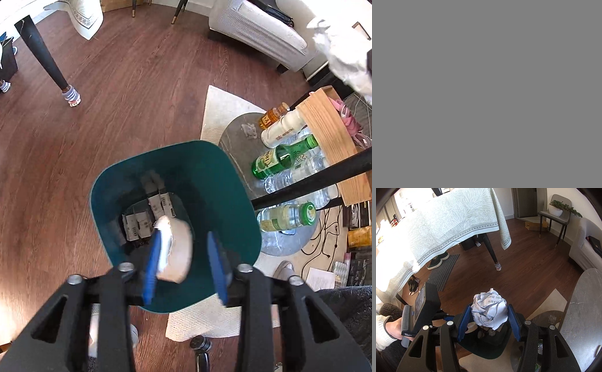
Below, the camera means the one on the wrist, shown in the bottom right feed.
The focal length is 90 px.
Prompt: What is the depth value of pixel (x=515, y=234)?
Response: approx. 45.4 in

Prompt: What's the camera's distance to pixel (x=453, y=278)?
Response: approx. 34.8 in

Prompt: From this vantage point, how far off is the cloth-covered table at (x=439, y=223)?
Response: approx. 10.7 in

Prompt: How much more distant from the viewpoint is pixel (x=464, y=353) than pixel (x=483, y=311)?
Response: approx. 14.6 in

Prompt: Which is at less depth: pixel (x=498, y=316) or pixel (x=556, y=293)?
Response: pixel (x=498, y=316)

